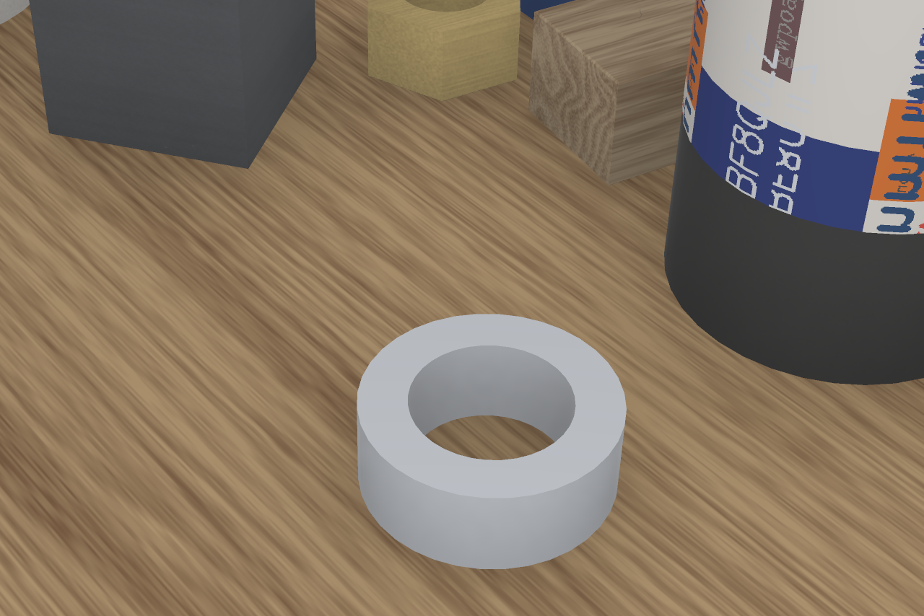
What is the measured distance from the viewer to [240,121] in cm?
41.5

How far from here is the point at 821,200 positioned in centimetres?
34.3

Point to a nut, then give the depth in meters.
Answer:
(443, 45), 0.437 meters

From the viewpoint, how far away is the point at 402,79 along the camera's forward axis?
17.75 inches

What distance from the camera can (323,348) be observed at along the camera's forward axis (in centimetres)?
37.5

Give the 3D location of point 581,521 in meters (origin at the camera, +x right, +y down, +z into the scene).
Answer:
(0.022, 0.040, 0.329)

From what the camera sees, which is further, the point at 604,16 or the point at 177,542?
the point at 604,16

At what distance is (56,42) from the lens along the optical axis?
414mm

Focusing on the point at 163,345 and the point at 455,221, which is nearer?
the point at 163,345

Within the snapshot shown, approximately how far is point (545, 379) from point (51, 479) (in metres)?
0.098

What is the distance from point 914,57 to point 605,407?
0.086m

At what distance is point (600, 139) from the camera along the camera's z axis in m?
0.418

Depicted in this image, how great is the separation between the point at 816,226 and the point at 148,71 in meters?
0.162

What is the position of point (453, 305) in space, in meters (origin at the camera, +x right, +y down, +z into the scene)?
(-0.002, -0.001, 0.386)

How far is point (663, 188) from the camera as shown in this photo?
422 mm

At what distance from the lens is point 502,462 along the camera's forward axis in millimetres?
323

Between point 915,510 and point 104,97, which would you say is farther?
point 104,97

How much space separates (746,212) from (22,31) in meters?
0.215
